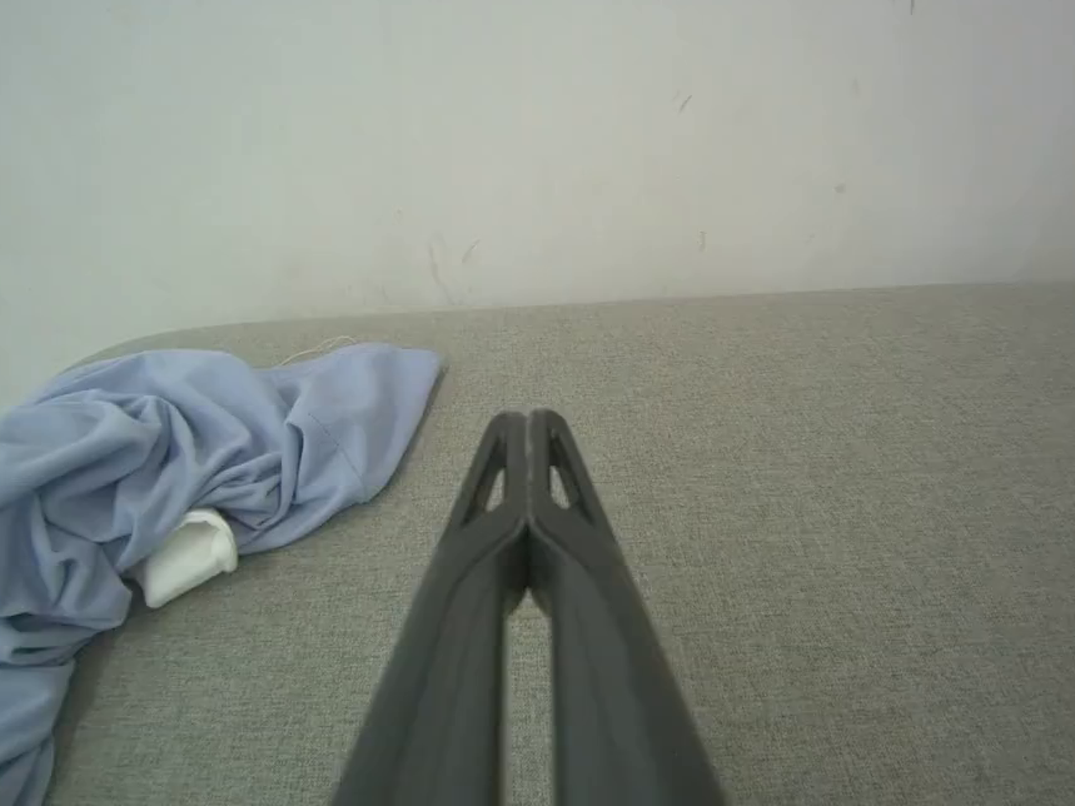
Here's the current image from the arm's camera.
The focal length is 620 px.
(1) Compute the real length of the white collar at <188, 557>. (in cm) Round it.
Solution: It comes to about 4 centimetres.
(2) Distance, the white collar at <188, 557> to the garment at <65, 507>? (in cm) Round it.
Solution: Best guess: 5 centimetres.
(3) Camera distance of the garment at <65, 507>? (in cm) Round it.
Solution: About 24 centimetres.
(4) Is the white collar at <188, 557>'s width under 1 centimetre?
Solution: No.
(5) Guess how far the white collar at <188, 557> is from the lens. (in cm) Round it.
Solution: The white collar at <188, 557> sits about 25 centimetres away.
